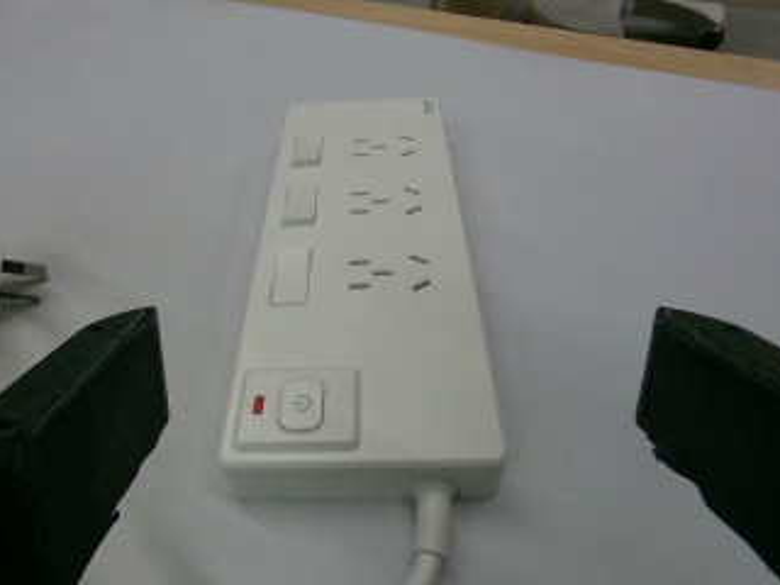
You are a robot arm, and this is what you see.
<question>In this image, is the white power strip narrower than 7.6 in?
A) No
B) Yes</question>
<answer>B)</answer>
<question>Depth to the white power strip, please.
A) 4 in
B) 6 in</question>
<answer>B)</answer>
